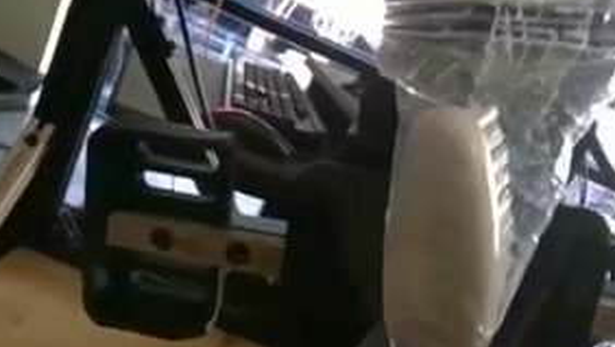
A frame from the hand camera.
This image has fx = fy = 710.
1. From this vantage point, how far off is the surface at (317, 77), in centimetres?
Approximately 133.5 centimetres
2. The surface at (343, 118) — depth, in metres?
Approximately 1.057 metres
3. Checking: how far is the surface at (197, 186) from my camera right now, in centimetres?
Approximately 18.4 centimetres
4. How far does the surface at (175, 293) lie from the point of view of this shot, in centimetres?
Approximately 19.2 centimetres
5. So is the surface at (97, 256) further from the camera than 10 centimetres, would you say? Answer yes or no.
Yes
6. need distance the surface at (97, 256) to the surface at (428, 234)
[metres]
Approximately 0.125 metres
